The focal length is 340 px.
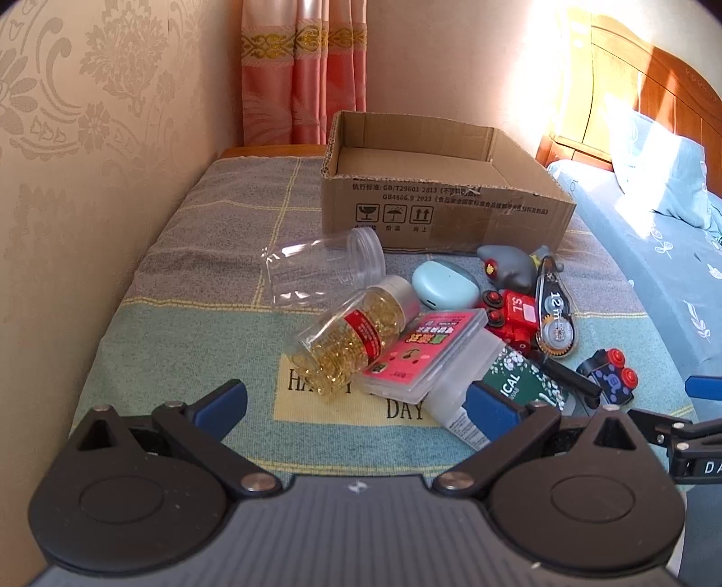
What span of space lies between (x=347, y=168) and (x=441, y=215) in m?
0.187

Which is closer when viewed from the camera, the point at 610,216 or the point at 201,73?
the point at 201,73

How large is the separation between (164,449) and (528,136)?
142.8 centimetres

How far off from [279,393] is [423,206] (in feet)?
0.644

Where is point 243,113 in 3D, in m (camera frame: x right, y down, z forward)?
(-0.219, -0.368, 0.548)

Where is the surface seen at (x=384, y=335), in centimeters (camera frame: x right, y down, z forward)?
(1.8, 2.1, 21.9)

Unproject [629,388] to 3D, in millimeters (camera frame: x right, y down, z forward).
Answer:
(217, 67, 196)

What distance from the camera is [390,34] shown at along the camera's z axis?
2.739 feet

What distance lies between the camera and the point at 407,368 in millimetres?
201

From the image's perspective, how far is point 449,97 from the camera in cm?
100.1

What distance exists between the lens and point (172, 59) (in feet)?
0.950

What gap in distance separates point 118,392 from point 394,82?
1158 mm

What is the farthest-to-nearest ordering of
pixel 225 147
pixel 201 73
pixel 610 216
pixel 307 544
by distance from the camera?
1. pixel 610 216
2. pixel 225 147
3. pixel 201 73
4. pixel 307 544

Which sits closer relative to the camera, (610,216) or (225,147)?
(225,147)

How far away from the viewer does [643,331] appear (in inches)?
10.73

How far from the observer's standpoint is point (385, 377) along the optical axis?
0.202 m

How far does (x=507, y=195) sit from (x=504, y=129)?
107.3 centimetres

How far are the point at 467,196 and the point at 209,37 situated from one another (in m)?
0.460

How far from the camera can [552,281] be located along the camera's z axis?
0.840 ft

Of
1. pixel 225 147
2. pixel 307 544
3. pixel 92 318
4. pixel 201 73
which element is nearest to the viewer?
pixel 307 544

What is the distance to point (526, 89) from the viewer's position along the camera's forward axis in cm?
94.8

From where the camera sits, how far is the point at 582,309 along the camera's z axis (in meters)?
0.290

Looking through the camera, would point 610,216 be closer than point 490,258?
No
